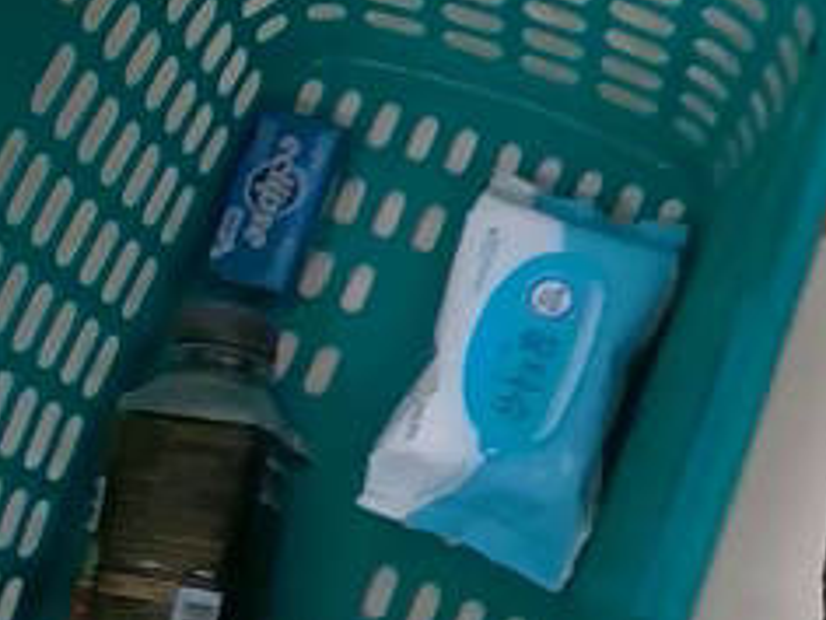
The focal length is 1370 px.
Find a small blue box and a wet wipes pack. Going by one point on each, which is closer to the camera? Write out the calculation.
Small blue box: at (281, 176), depth ~ 56.5 cm
Wet wipes pack: at (491, 450), depth ~ 49.5 cm
Depths: 49.5 < 56.5
Closer: wet wipes pack
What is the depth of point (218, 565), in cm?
47.6
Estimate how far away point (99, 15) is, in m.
0.466
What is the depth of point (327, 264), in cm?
57.9
